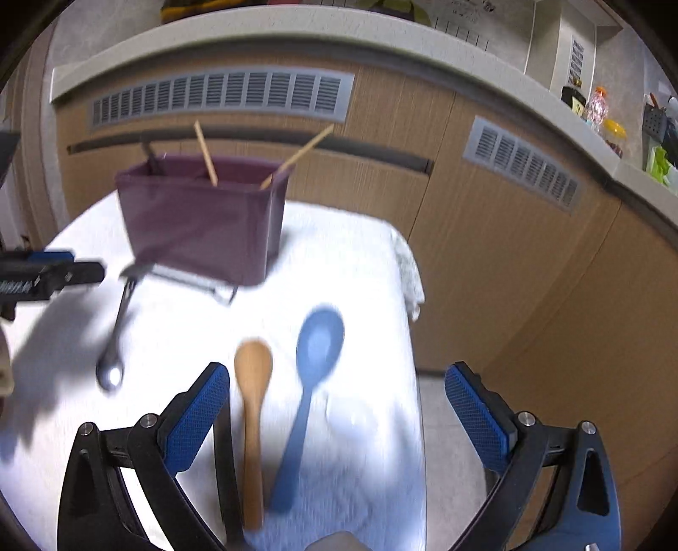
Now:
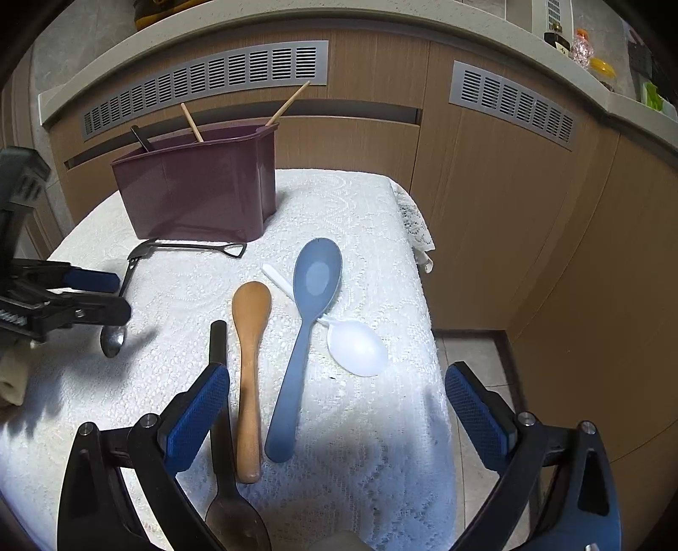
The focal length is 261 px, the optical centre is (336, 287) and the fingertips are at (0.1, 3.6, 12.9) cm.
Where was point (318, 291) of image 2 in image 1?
[318, 361]
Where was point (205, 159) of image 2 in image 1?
[216, 200]
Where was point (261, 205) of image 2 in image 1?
[266, 252]
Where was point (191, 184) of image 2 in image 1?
[197, 221]
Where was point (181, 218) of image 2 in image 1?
[180, 247]
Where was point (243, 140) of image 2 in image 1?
[258, 193]
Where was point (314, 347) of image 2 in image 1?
[312, 413]
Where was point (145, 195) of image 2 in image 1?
[147, 218]
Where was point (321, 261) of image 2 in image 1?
[324, 332]
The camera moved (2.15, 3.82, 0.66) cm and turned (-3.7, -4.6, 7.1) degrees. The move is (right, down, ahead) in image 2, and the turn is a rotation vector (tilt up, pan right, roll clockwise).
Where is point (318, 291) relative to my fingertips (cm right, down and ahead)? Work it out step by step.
Same point in image 1: (318, 361)
Lens distortion: small
Corrected for the turn = (318, 361) rotated by (3.7, 4.6, -7.1) degrees = (347, 343)
Parallax in y = 343 - 291 = 52 px
Pixels from centre = 343 - 287 = 56 px
Depth = (focal length · move down - pixels from centre · move ahead) / parallax = (261 · 3.82 - 56 · 0.66) / 52 = (997.02 - 36.96) / 52 = 960.06 / 52 = 18.5 cm
Right of the camera = (x - centre x) · depth / focal length = (318 - 336) · 18.5 / 261 = -1.3 cm
Down from the camera = (y - centre y) · depth / focal length = (291 - 287) · 18.5 / 261 = 0.3 cm
From the fingertips = (right, down, depth) - fingertips = (-1.3, 0.3, 18.5) - (0.1, 3.6, 12.9) = (-1.4, -3.3, 5.6) cm
Between the fingers? no
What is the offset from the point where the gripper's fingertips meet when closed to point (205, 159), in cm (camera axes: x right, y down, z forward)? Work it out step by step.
Same point in image 1: (216, 200)
Lens distortion: too large to triangulate
Estimated depth ≈ 18.3 cm
Right of the camera ≈ -11.2 cm
Down from the camera ≈ -10.9 cm
From the fingertips = (right, down, depth) - fingertips = (-11.2, -10.9, 18.3) - (0.1, 3.6, 12.9) = (-11.3, -14.5, 5.4) cm
Between the fingers? no
